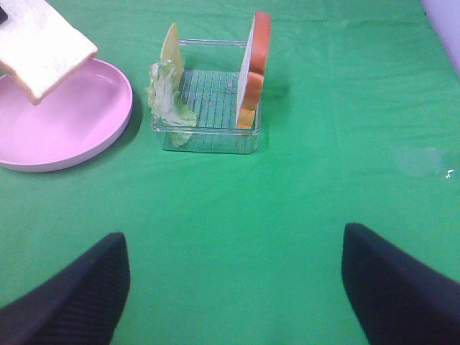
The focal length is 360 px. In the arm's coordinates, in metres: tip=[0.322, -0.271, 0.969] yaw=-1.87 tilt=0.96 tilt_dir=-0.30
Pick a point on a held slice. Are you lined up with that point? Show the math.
Held slice: pixel (39, 47)
Spot straight below the gripper: below the picture
Offset right in the picture ≈ -0.198 m
Offset up in the picture ≈ 0.280 m
Picture right, in the arm's axes = (cos(yaw), sin(yaw)) = (cos(-1.87), sin(-1.87)) = (-0.295, -0.956)
Picture up, in the arm's axes = (-sin(yaw), cos(yaw)) = (0.956, -0.295)
Move = offset right × picture right + offset up × picture up = -0.198 × (-0.295, -0.956) + 0.280 × (0.956, -0.295) = (0.326, 0.107) m
New position = tip + move = (0.322, -0.271) + (0.326, 0.107) = (0.648, -0.164) m
Length of the move = √(0.326² + 0.107²) = 0.343 m
Lined up (within 0.02 m)? 0.343 ≥ 0.02, so no
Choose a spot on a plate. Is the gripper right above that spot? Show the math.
Plate: pixel (68, 133)
Spot straight below the gripper: below the picture
Offset right in the picture ≈ -0.199 m
Offset up in the picture ≈ 0.252 m
Picture right, in the arm's axes = (cos(yaw), sin(yaw)) = (cos(-1.87), sin(-1.87)) = (-0.295, -0.956)
Picture up, in the arm's axes = (-sin(yaw), cos(yaw)) = (0.956, -0.295)
Move = offset right × picture right + offset up × picture up = -0.199 × (-0.295, -0.956) + 0.252 × (0.956, -0.295) = (0.300, 0.116) m
New position = tip + move = (0.322, -0.271) + (0.300, 0.116) = (0.622, -0.155) m
Length of the move = √(0.300² + 0.116²) = 0.322 m
Lined up (within 0.02 m)? 0.322 ≥ 0.02, so no
